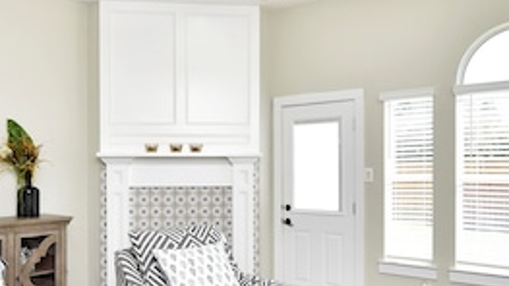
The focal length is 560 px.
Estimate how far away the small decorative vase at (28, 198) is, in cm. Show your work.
Edges: (29, 173), (29, 218)
Physical size ~ 36.7 cm
Size in pixels = 218 - 173 = 45 px
Distance = focal length * physical size / size in pixels = 560 * 36.7 / 45 = 456.7 cm
